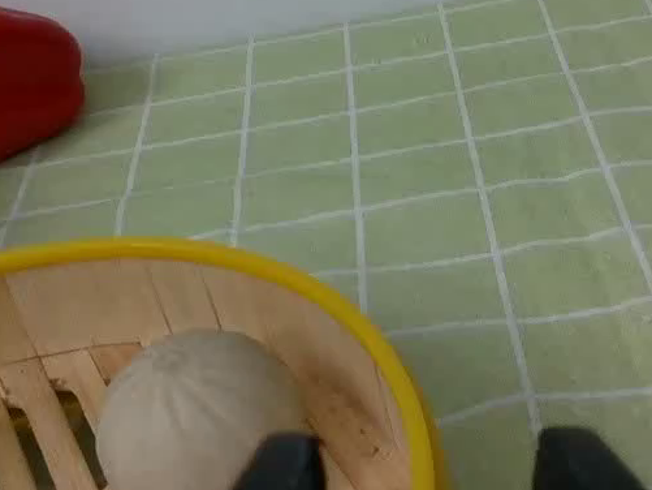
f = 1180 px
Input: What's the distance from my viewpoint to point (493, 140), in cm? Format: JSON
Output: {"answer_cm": 47.8}
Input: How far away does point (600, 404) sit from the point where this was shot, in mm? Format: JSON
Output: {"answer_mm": 346}
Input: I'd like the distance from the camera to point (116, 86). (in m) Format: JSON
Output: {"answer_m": 0.586}
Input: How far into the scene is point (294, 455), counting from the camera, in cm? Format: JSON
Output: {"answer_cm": 10.9}
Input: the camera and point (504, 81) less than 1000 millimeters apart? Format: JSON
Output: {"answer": true}
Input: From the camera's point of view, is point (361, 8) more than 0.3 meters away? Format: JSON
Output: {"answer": true}
